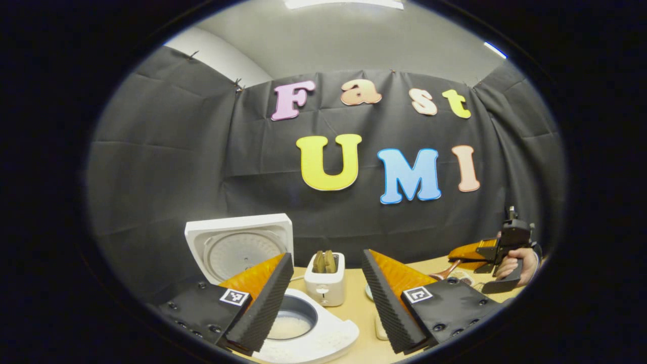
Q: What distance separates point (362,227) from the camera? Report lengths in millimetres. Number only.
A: 810
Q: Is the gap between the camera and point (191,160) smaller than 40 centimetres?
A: no
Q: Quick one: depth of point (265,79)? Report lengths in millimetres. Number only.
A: 1939
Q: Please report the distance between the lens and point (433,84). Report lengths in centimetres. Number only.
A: 73.7
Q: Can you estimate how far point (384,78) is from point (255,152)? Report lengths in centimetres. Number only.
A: 105.7
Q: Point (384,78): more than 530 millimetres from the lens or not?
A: yes
